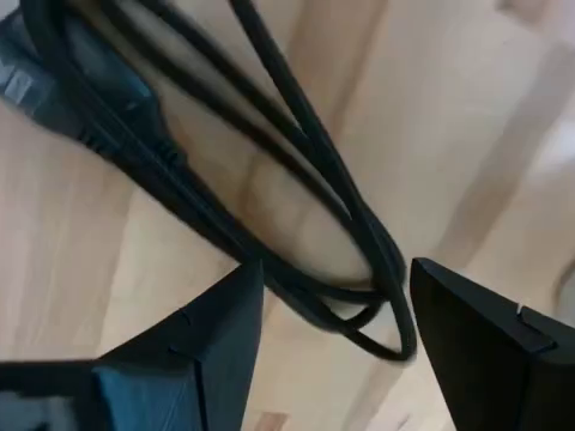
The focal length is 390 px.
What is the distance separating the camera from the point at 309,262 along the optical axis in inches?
5.80

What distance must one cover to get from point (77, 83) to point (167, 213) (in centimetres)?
5.0

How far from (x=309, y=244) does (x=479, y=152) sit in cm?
7.0

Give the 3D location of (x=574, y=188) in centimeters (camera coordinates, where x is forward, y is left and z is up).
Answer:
(14.7, -11.4, 1.1)

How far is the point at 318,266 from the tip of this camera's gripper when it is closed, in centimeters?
4.0

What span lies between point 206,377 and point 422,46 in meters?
0.110

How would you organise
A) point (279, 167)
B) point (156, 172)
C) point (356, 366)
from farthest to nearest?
point (356, 366), point (279, 167), point (156, 172)

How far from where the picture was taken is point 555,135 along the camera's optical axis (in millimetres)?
136

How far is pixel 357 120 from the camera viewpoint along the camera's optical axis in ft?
0.413

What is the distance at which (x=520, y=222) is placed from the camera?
0.151 m

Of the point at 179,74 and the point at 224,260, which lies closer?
the point at 179,74

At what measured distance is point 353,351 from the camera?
0.170m

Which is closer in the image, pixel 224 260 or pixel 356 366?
pixel 224 260

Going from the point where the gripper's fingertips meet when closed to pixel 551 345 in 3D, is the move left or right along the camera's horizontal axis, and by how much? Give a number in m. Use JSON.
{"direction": "right", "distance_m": 0.026}

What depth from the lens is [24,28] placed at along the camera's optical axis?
3.57 inches

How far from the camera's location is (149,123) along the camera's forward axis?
0.108 metres

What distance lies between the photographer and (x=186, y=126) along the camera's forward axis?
0.120 m

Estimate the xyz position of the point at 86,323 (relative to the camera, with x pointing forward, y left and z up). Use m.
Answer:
(0.148, 0.074, -0.040)

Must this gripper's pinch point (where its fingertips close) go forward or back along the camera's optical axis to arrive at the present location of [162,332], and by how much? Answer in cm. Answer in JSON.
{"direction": "back", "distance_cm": 4.1}

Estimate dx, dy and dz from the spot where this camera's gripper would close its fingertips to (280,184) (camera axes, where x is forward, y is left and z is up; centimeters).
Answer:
(2.4, 1.9, 2.8)

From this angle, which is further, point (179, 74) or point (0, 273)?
point (0, 273)

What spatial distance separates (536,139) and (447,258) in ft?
0.180

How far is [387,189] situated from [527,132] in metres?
0.055

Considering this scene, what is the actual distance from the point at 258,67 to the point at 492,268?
124mm

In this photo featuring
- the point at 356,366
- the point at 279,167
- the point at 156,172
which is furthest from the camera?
the point at 356,366

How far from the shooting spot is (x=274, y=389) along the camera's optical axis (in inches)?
6.84

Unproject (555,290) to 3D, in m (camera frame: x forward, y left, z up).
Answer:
(0.169, -0.121, -0.034)
